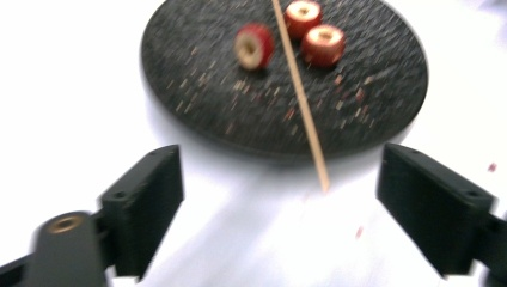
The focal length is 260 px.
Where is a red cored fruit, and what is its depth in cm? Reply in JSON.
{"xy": [254, 42], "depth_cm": 17.7}
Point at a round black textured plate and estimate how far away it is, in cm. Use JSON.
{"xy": [234, 104], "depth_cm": 17.1}
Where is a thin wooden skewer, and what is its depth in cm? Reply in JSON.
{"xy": [309, 122], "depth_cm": 16.6}
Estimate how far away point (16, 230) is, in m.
0.14
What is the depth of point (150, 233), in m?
0.07
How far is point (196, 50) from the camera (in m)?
0.19
